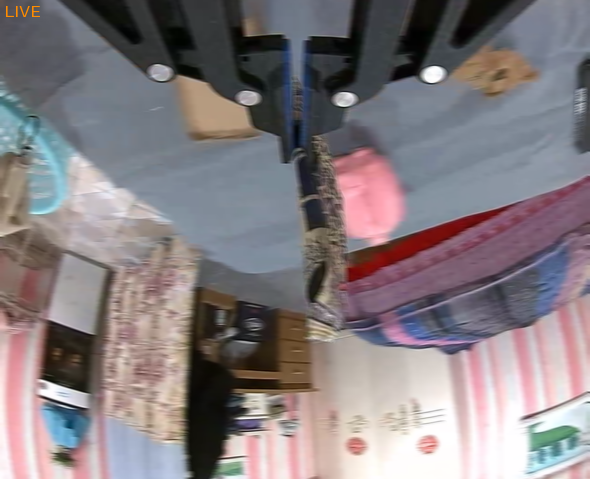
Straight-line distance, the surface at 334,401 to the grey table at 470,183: 2.9 m.
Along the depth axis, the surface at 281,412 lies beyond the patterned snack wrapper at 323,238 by 2.2 m.
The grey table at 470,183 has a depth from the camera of 0.3 m.
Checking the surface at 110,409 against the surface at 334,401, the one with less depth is the surface at 110,409.
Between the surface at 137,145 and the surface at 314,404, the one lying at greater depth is the surface at 314,404.
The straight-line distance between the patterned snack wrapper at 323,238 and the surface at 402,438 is 2.8 m.
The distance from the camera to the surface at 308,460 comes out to 2.4 m.
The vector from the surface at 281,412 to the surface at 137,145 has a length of 2.7 m.
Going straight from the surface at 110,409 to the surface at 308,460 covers 2.3 m.
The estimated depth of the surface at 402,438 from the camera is 2.0 m.
